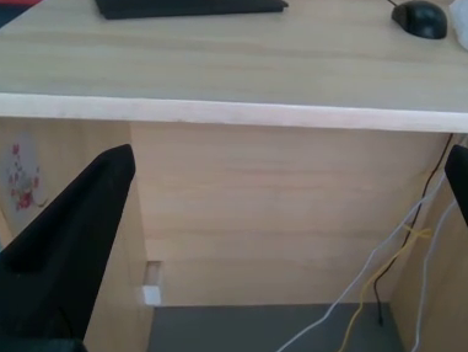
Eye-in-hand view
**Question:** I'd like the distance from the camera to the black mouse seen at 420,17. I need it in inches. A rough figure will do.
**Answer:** Close to 19 inches.

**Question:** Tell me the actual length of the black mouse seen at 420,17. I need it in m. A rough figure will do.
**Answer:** Roughly 0.07 meters at its longest.

